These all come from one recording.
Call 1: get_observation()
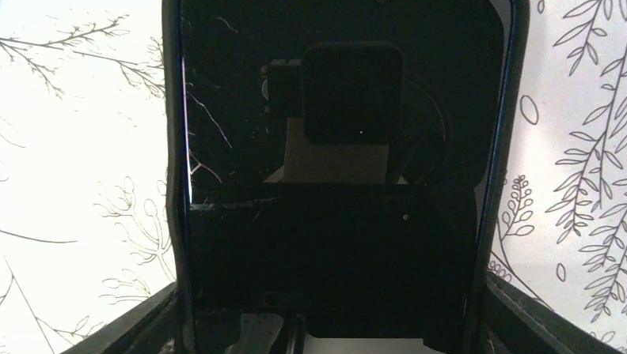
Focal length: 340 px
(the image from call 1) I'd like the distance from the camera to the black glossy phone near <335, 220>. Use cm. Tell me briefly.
Around 8.2 cm.

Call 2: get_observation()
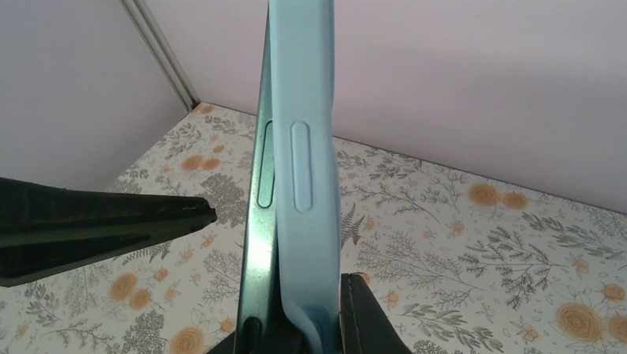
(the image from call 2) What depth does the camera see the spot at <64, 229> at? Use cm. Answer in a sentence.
Its depth is about 7.9 cm.

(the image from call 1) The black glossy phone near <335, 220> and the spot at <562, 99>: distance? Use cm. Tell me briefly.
Roughly 6.0 cm in a straight line.

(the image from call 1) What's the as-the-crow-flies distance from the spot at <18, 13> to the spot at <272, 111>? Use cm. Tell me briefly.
~6.0 cm

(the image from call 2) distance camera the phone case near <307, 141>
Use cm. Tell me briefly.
Looks like 6.5 cm.

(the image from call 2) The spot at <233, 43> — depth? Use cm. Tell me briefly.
Close to 58.5 cm.

